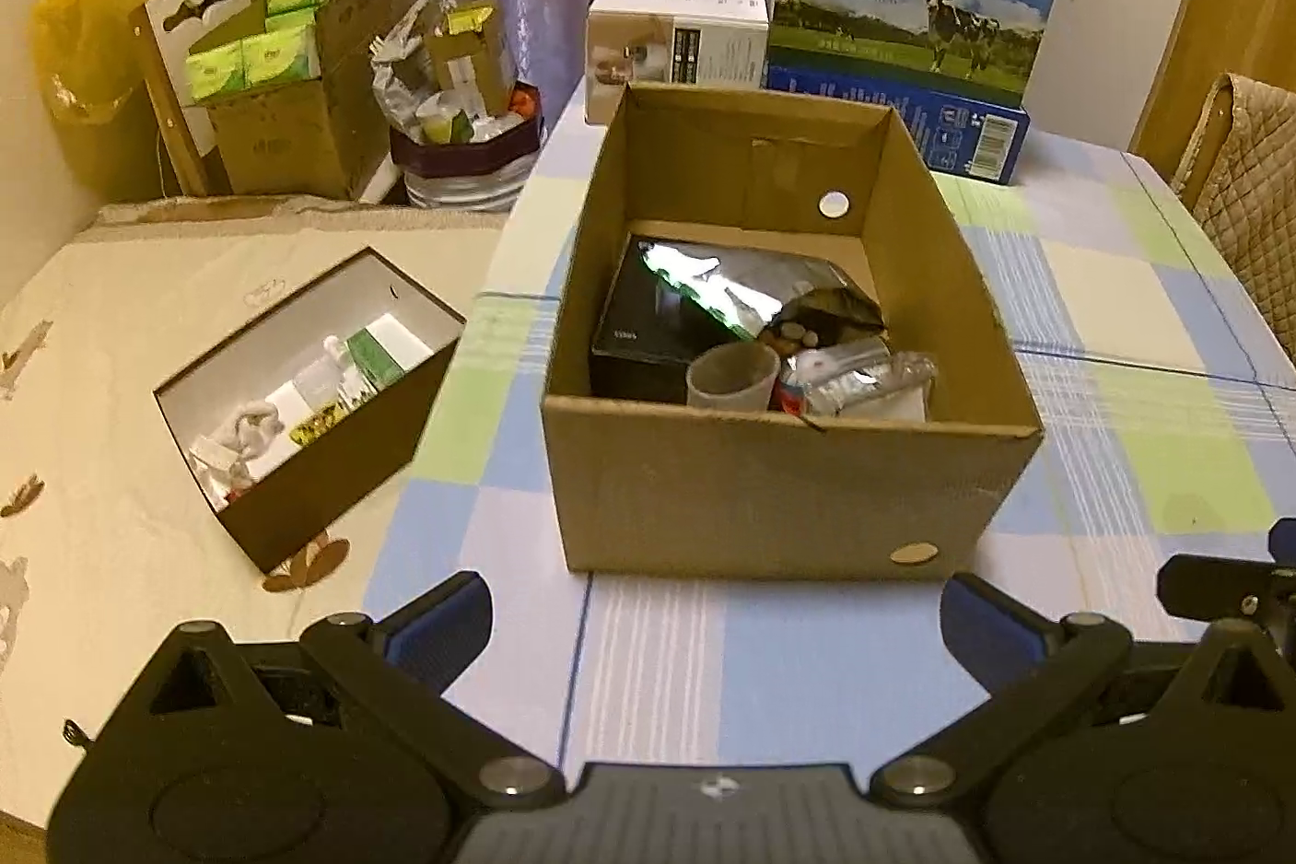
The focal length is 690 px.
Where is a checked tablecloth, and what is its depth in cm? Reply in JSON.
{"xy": [1150, 416], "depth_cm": 47.2}
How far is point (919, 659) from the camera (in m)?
0.332
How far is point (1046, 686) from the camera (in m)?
0.073
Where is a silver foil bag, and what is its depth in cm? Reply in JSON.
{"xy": [739, 278], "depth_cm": 37.6}
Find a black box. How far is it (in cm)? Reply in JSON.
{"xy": [636, 325], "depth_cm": 41.0}
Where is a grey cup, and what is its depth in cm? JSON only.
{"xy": [730, 377], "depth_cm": 37.0}
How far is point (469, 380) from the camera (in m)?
0.434
